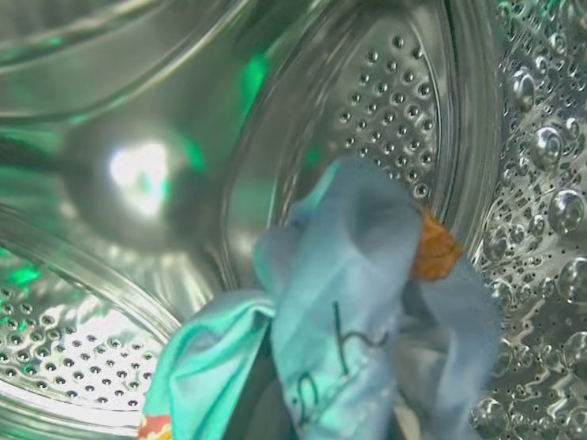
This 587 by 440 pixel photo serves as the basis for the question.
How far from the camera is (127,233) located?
0.251 metres

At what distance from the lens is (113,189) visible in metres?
0.241

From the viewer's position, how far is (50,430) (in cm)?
26.3

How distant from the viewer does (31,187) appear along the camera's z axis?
0.235m

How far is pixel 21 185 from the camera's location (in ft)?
0.769
